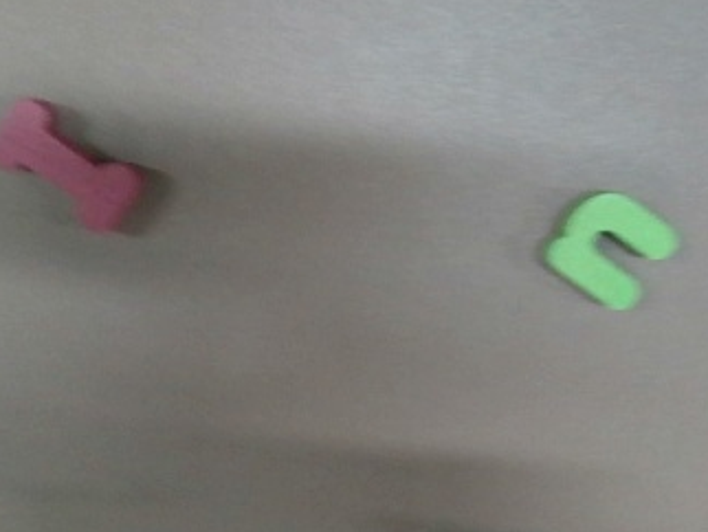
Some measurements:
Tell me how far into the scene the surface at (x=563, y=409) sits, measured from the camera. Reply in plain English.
16.8 centimetres.
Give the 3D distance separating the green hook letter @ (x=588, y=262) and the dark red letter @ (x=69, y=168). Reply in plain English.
It's about 9.8 centimetres.
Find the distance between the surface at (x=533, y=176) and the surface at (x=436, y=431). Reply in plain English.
About 5.4 centimetres.
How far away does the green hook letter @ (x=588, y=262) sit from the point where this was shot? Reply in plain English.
Estimated at 15.9 centimetres.
